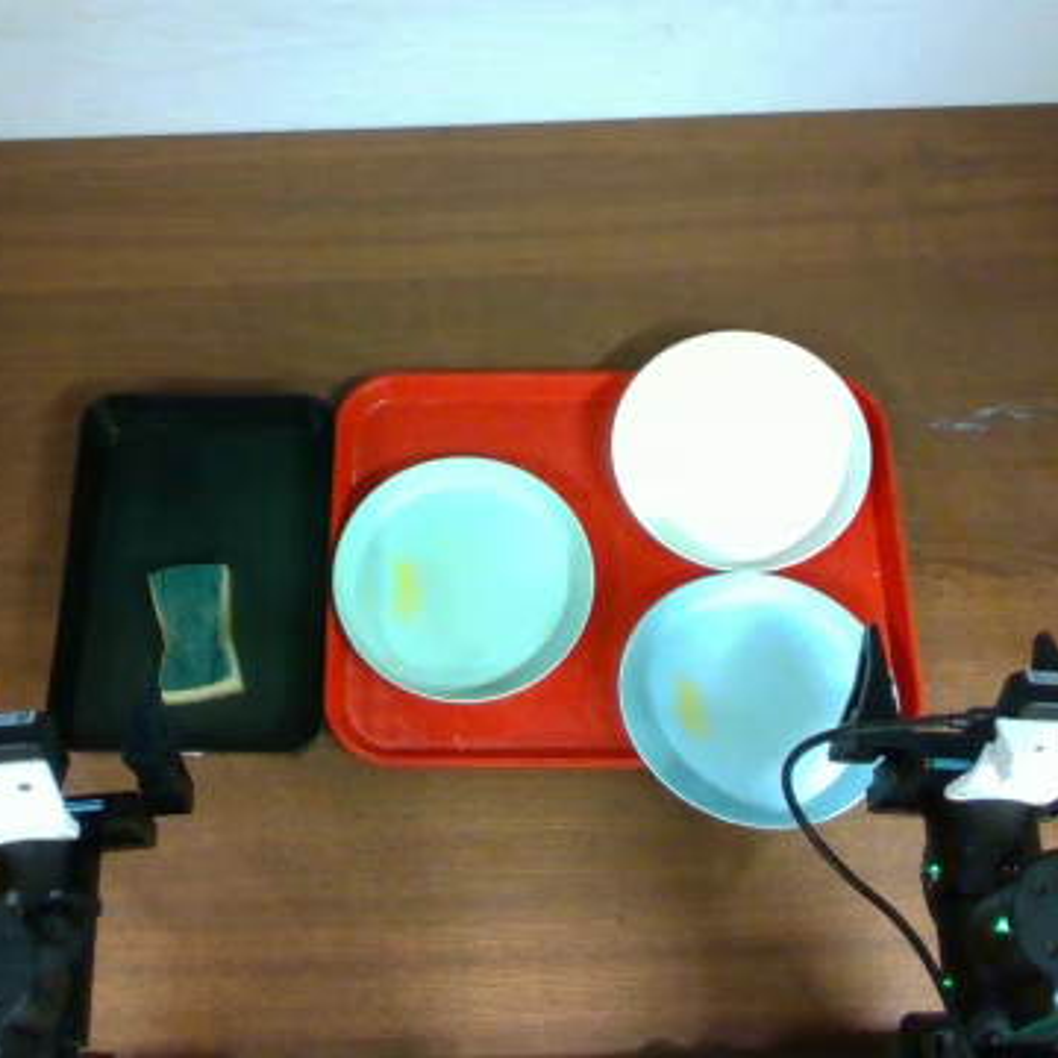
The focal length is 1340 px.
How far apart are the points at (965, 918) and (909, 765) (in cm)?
7.9
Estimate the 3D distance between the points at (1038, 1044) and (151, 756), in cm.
47.2
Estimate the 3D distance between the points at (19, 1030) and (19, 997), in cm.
2.8
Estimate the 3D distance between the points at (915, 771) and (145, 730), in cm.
40.4
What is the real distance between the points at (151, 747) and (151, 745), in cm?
0.2
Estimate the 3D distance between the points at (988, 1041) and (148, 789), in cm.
44.6
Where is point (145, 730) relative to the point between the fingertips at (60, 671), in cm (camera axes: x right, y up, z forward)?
6.0, -2.6, -5.2
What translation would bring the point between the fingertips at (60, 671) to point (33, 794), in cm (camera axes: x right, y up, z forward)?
0.4, -5.8, -6.0
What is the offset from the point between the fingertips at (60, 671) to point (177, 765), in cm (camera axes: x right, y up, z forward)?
7.0, -5.1, -1.6
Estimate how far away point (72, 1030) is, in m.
0.659
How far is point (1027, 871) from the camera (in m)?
0.608
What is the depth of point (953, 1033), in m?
0.650
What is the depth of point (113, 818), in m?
0.693
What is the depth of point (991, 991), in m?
0.645
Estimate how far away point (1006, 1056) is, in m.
0.652
